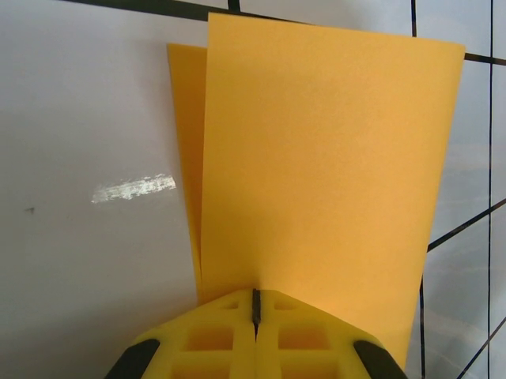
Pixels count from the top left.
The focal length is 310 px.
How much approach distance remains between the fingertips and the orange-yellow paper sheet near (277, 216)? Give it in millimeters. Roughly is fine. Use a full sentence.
Measured along the approach axis, the fingertips are short of the orange-yellow paper sheet near (277, 216) by 7 millimeters.
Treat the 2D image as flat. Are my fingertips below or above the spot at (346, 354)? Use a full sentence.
In the 2D image, the fingertips are above the spot at (346, 354).
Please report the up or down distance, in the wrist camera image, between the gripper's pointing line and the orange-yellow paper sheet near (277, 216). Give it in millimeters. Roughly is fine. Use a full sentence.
According to the wrist camera, the orange-yellow paper sheet near (277, 216) sits relative to the claw's center line at 27 millimeters up.
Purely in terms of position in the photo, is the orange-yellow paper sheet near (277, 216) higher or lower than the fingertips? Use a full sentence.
The orange-yellow paper sheet near (277, 216) is higher in the photo.
